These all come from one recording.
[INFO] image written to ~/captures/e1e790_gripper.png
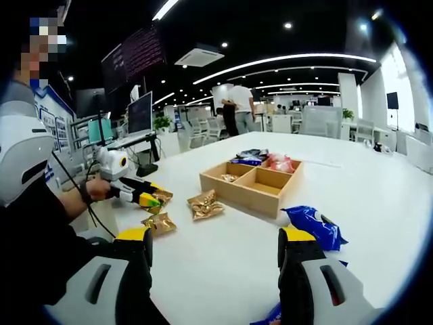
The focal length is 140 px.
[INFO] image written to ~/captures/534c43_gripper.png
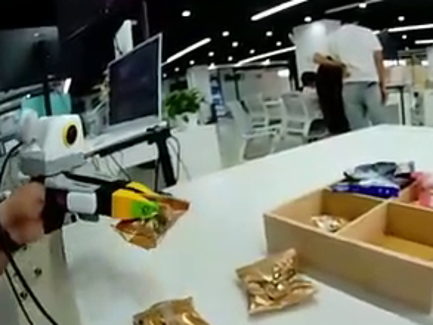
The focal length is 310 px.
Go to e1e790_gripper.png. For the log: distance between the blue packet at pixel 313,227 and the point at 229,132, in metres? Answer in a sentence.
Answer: The distance separating the blue packet at pixel 313,227 and the point at 229,132 is roughly 3.13 meters.
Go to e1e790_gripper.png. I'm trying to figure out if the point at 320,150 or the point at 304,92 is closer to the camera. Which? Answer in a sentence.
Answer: Of the point at 320,150 and the point at 304,92, nearest the camera position is the point at 320,150.
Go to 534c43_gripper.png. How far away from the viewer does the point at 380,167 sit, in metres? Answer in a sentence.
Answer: In camera coordinates, the point at 380,167 has a depth of 0.36 meters.
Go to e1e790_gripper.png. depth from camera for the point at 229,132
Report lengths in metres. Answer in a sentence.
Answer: The distance from the camera to the point at 229,132 is 3.17 meters.
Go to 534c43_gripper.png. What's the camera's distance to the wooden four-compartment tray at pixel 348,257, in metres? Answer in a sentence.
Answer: From where the picture was taken, the wooden four-compartment tray at pixel 348,257 is about 0.25 meters away.
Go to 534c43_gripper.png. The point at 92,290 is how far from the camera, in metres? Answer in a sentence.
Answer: By my estimate, the point at 92,290 is 0.34 meters from the camera.
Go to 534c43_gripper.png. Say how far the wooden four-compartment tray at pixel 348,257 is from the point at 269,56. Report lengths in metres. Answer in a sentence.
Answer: In the real scene, the wooden four-compartment tray at pixel 348,257 and the point at 269,56 are separated by 5.39 meters, point to point.
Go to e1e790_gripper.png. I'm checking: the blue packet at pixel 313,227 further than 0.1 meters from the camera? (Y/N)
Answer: Y
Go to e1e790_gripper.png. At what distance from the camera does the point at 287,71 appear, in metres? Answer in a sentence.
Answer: Measured from the camera, the point at 287,71 is 4.09 meters away.
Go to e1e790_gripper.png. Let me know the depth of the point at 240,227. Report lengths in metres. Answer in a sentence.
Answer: From where the picture was taken, the point at 240,227 is about 0.23 meters away.
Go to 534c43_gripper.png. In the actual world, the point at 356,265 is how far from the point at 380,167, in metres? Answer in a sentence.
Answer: The estimated distance from the point at 380,167 to the point at 356,265 is 0.18 meters.
